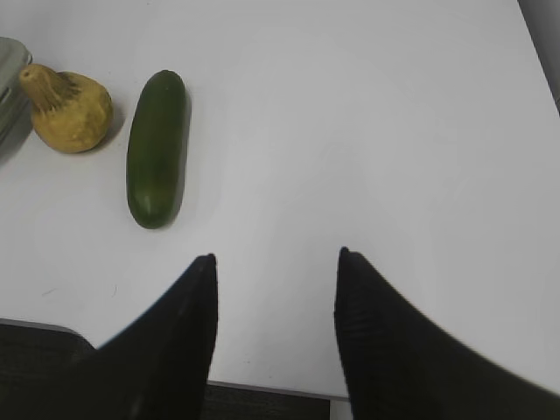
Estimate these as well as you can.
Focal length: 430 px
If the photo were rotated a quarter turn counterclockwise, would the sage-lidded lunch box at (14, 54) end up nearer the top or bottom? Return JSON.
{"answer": "bottom"}
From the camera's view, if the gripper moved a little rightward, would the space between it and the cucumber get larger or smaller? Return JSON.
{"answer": "larger"}
